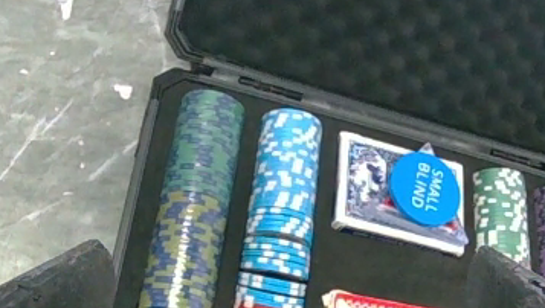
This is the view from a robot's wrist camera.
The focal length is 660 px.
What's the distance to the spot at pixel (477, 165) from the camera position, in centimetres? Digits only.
45.7
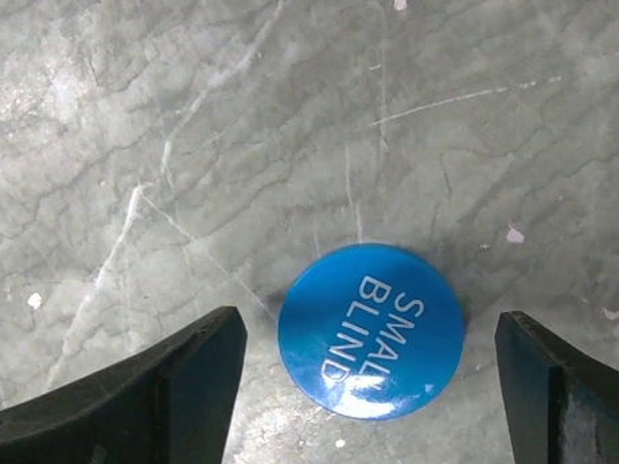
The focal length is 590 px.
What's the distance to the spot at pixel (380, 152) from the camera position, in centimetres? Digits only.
14.9
